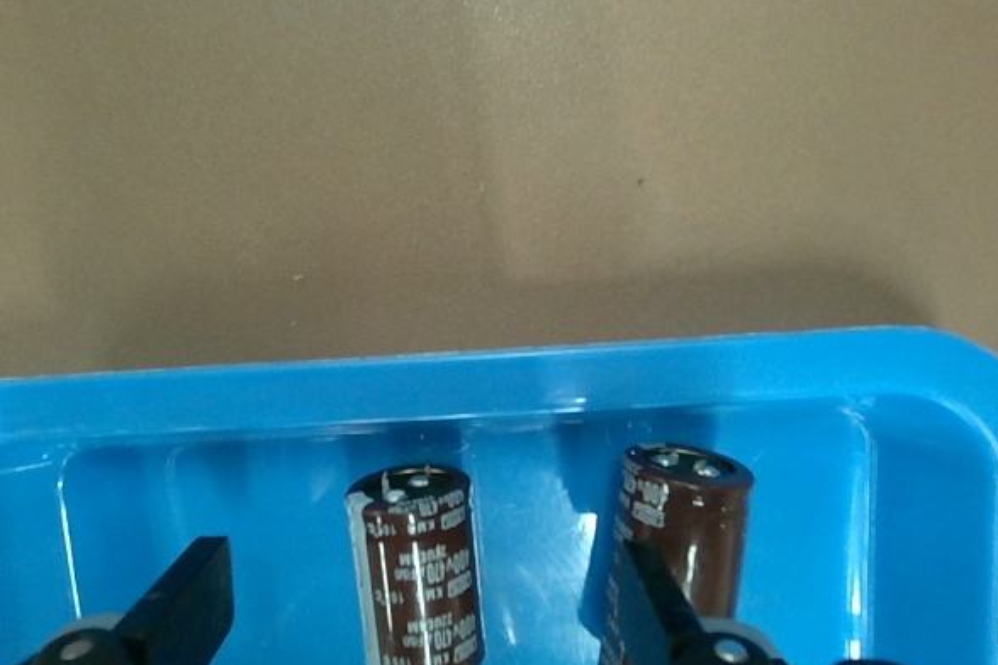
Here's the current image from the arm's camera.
(1) by how far is the blue tray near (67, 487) above or below the gripper axis in the wrist cam image
Solution: Up: 1.8 centimeters
(2) How much do the fingers need to go left or right to get in line with the blue tray?
Solution: Left: 9.8 centimeters
(3) Where is the dark brown capacitor near (411, 513) vertically relative to where my hand is pointing, in the wrist camera image?
Solution: Up: 2.3 centimeters
(4) In gripper-forward terms, how far away is the blue tray from the tips?
Solution: 1.3 centimeters
(5) How far laterally do the gripper fingers have to travel to be aligned with the dark brown capacitor near (411, 513)?
Solution: Left: 0.2 centimeters
